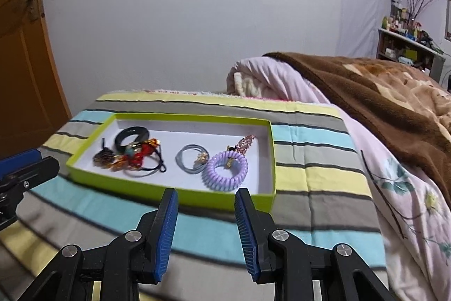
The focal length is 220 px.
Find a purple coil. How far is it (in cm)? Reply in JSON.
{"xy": [216, 183], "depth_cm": 25.7}
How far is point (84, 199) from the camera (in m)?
0.25
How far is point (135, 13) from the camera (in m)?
1.05
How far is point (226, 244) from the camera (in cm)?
20.0
